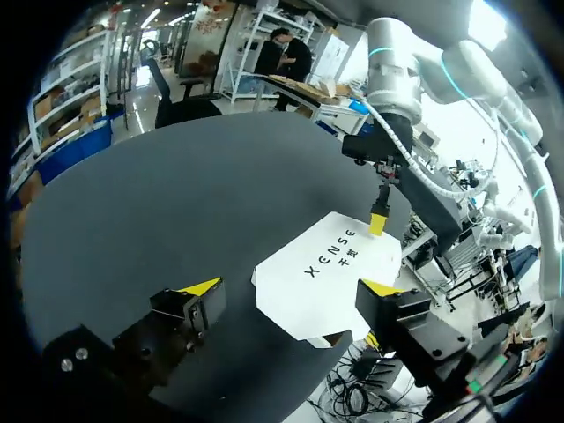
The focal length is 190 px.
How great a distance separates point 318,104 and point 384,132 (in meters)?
1.250

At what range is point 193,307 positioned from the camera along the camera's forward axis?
0.071m

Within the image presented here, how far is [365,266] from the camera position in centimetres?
25.0

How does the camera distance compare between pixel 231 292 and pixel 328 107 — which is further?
pixel 328 107

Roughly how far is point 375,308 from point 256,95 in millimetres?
3411

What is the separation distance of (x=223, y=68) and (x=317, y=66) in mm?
1865

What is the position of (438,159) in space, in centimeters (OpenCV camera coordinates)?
(345.1, -137.7, 314.0)

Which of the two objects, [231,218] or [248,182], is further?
[248,182]

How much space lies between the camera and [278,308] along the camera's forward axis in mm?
194

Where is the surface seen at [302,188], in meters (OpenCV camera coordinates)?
(0.030, -0.071, 0.436)

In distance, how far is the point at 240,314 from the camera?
0.731 feet

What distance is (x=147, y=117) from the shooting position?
5.297 feet

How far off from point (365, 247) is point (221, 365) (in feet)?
0.913

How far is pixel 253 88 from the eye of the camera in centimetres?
252.1

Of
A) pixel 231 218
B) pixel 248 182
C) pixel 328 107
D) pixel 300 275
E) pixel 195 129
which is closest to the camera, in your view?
pixel 300 275

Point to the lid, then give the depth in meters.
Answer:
(326, 273), 0.241 meters

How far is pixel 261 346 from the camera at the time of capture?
20.2 centimetres

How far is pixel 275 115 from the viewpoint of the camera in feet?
2.270
